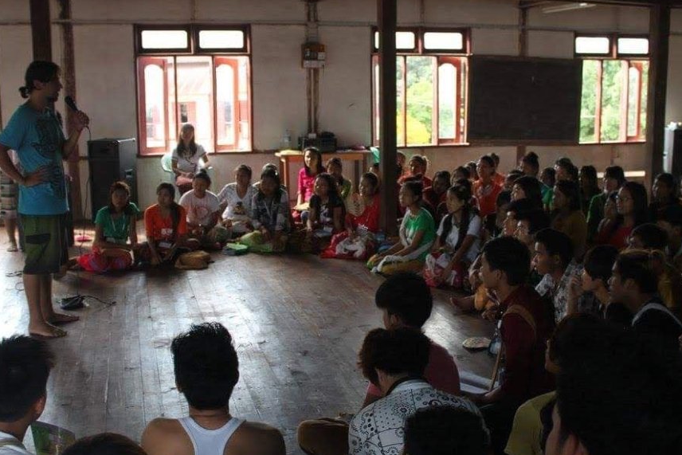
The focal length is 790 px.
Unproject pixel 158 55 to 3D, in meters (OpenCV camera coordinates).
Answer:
(-2.33, -2.19, 10.06)

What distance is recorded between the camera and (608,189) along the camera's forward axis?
664cm

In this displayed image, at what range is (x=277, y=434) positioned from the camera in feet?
6.82

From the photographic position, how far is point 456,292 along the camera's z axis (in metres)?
6.05

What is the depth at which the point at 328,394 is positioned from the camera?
397 cm

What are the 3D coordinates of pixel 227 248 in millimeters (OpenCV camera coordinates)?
(-1112, 203, 7695)

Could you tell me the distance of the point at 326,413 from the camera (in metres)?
3.71

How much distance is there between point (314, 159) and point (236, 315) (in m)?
3.39

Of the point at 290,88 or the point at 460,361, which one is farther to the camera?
the point at 290,88

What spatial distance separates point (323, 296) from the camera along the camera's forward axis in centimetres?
601

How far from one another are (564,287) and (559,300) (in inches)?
2.9

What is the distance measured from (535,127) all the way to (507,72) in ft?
3.04

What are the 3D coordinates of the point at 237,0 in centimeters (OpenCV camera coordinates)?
(-134, -292, 1015)

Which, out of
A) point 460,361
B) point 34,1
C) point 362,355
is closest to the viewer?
point 362,355

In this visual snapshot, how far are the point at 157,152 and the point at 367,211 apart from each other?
12.4ft

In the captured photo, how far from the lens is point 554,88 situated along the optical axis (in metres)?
11.6

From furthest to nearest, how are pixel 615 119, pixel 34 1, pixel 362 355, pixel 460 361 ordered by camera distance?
pixel 615 119 > pixel 34 1 > pixel 460 361 > pixel 362 355

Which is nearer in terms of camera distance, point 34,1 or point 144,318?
point 144,318

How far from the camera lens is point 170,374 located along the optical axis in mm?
4307

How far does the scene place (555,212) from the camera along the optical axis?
5.80 meters

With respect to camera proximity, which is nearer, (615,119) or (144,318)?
(144,318)

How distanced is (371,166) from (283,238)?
3.21 metres

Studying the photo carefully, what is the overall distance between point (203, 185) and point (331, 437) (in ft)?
17.8
